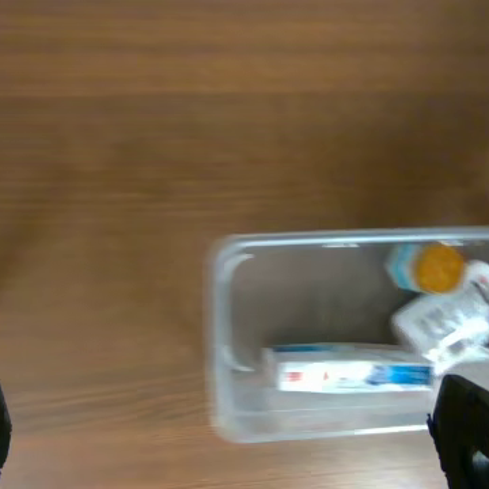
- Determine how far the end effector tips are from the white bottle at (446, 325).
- 32.3 centimeters
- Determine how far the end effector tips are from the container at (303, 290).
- 29.5 centimeters
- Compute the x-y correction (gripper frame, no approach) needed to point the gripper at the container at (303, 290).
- right: 6.8 centimeters / down: 13.0 centimeters
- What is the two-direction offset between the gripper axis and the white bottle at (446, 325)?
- right: 18.2 centimeters / down: 14.5 centimeters
